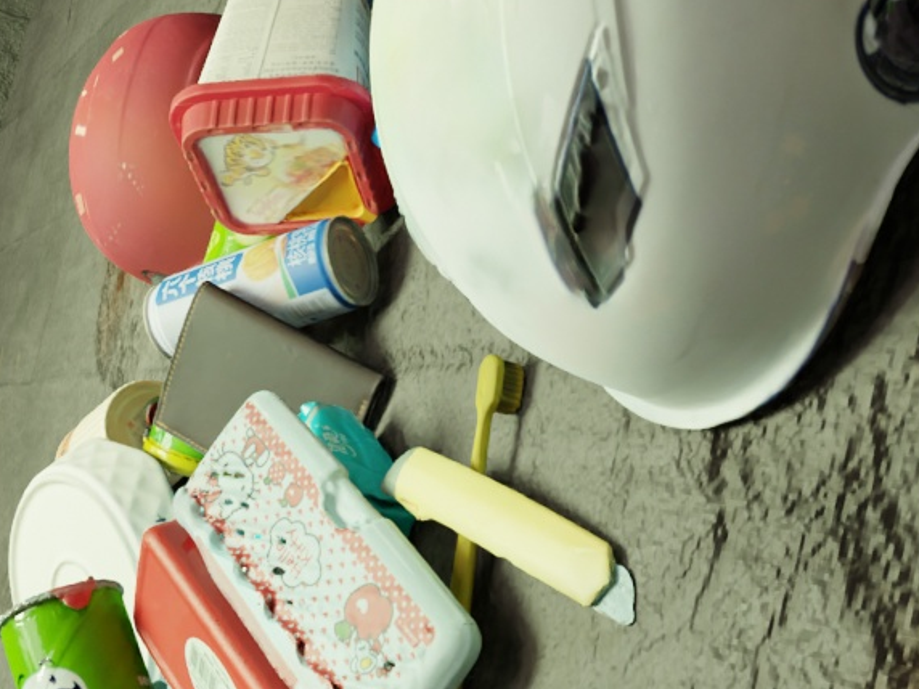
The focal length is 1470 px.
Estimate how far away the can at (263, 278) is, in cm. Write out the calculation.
Opposite edges: (148, 330), (377, 254)
Physical size: about 13.9 cm
Size in the image = sqrt((377 - 148)^2 + (330 - 254)^2) = 241 px
Distance from the camera = focal length * physical size / size in the image = 1470 * 13.9 / 241 = 84.8 cm
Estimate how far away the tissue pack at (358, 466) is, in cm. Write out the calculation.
Opposite edges: (245, 441), (415, 518)
Physical size: about 9.6 cm
Size in the image = sqrt((415 - 245)^2 + (518 - 441)^2) = 187 px
Distance from the camera = focal length * physical size / size in the image = 1470 * 9.6 / 187 = 75.5 cm
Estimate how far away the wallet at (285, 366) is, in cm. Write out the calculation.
Opposite edges: (183, 322), (366, 419)
Physical size: about 11.5 cm
Size in the image = sqrt((366 - 183)^2 + (419 - 322)^2) = 207 px
Distance from the camera = focal length * physical size / size in the image = 1470 * 11.5 / 207 = 81.7 cm
